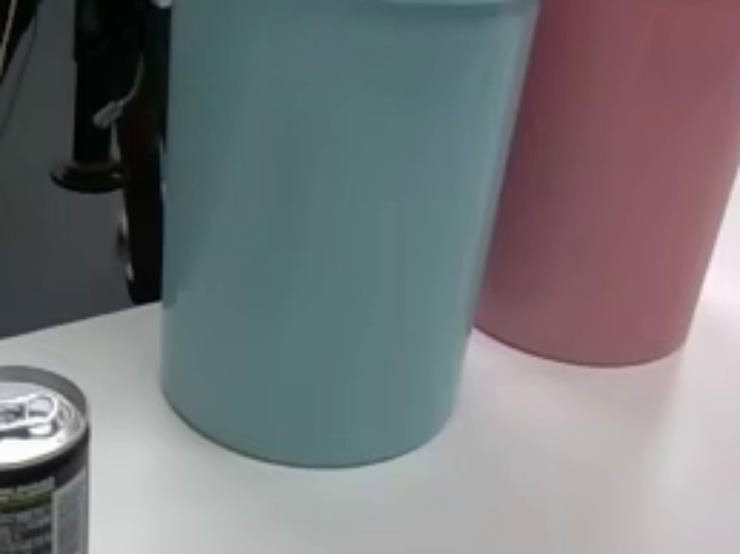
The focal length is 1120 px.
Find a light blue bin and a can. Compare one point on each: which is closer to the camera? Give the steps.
Light blue bin: pixel (341, 132), depth ≈ 43.1 cm
Can: pixel (18, 458), depth ≈ 33.2 cm
Comparison: 33.2 < 43.1
Closer: can
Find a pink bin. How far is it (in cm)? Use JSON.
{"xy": [647, 69], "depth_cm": 53.7}
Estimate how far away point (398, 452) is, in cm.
52.1
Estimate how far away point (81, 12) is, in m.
0.886
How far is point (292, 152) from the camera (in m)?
0.437
